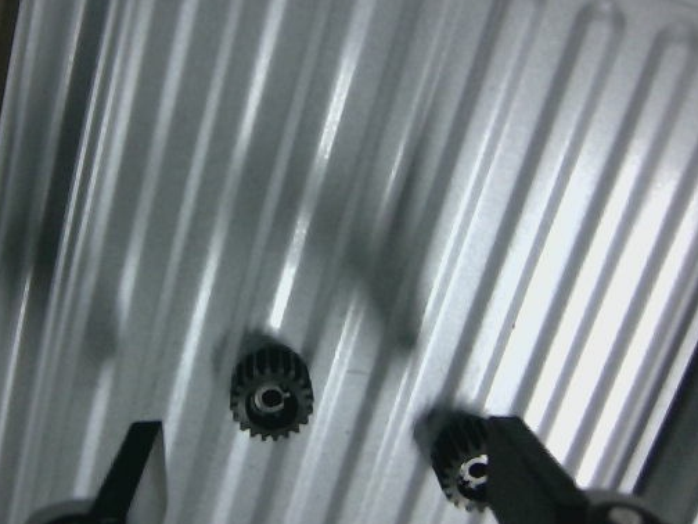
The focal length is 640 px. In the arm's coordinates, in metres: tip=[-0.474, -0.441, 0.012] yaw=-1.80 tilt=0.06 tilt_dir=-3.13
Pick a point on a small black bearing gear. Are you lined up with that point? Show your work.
Small black bearing gear: at (270, 390)
Where the gripper would land: (317, 410)
Offset right in the image ≈ -0.012 m
Offset up in the image ≈ 0.009 m
Image right, in the arm's axes = (cos(yaw), sin(yaw)) = (cos(-1.80), sin(-1.80)) = (-0.227, -0.974)
Image up, in the arm's axes = (-sin(yaw), cos(yaw)) = (0.974, -0.227)
Move = offset right × image right + offset up × image up = -0.012 × (-0.227, -0.974) + 0.009 × (0.974, -0.227) = (0.011, 0.010) m
Goal = tip + move = (-0.474, -0.441) + (0.011, 0.010) = (-0.463, -0.431) m
Distance to move = √(0.011² + 0.010²) = 0.015 m
Lined up (within 0.02 m)? 0.015 < 0.02, so yes
